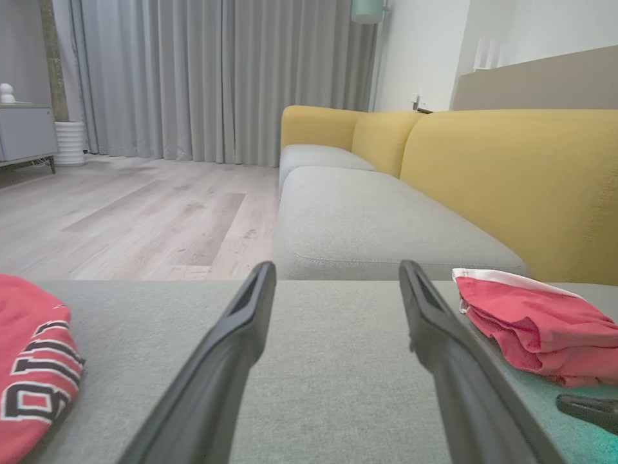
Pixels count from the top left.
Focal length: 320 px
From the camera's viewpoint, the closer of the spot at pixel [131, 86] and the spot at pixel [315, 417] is the spot at pixel [315, 417].
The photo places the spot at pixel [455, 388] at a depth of six centimetres.
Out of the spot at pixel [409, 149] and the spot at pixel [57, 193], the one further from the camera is the spot at pixel [57, 193].
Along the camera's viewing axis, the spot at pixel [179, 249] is one hundred forty centimetres out.
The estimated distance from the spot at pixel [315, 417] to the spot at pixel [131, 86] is three hundred ninety-one centimetres.
